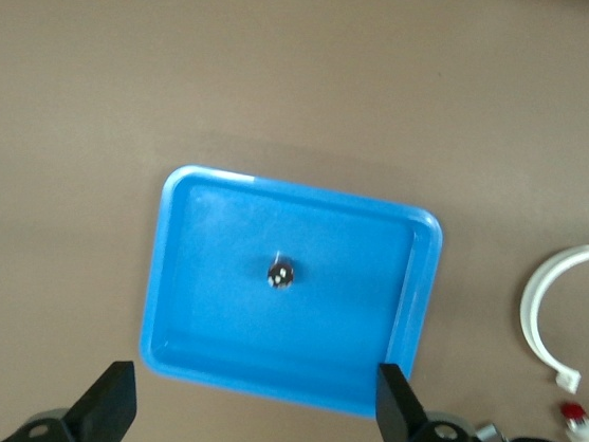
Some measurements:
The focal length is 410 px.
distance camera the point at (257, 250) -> 51.4 centimetres or so.
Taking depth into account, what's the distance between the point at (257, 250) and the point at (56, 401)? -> About 34.5 centimetres, straight-line.
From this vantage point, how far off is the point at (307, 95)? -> About 49.8 centimetres from the camera.
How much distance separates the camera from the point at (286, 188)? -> I'd estimate 47.8 centimetres.
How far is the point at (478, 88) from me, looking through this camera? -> I'd estimate 49.6 centimetres.
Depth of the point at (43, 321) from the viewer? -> The point at (43, 321) sits about 52.3 centimetres away.
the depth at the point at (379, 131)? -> I'd say 50.2 centimetres.
